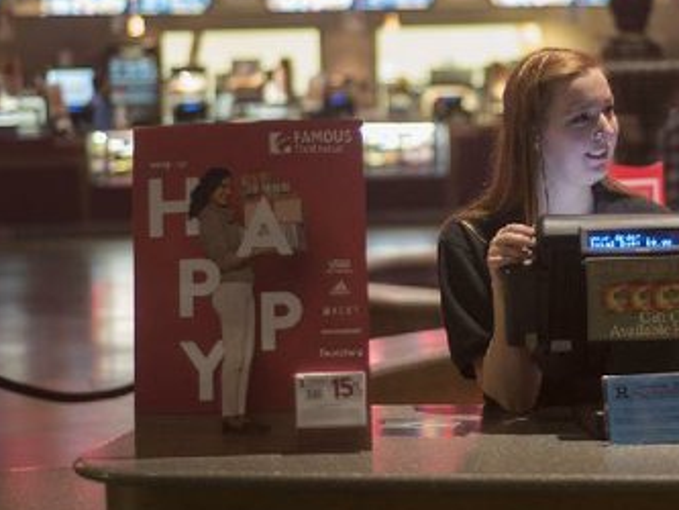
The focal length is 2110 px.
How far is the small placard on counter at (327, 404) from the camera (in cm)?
389.9
